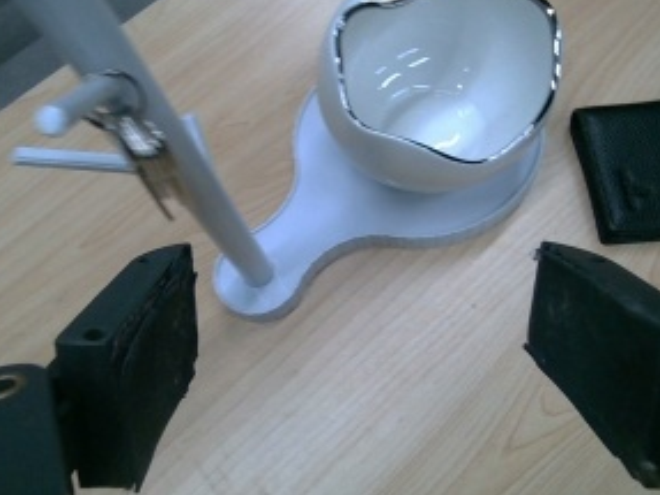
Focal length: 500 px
Depth difference? the surface at x=548, y=100 vs. the surface at x=592, y=263.
(1) 17.8 cm (2) 39.1 cm
-> 1
Depth difference? the surface at x=12, y=116 vs. the keys at x=139, y=155.
(1) 8.0 cm (2) 14.2 cm (3) 25.2 cm (4) 4.5 cm
-> 3
Depth difference? the surface at x=217, y=134 vs. the surface at x=438, y=383.
(1) 9.5 cm (2) 19.5 cm
-> 1
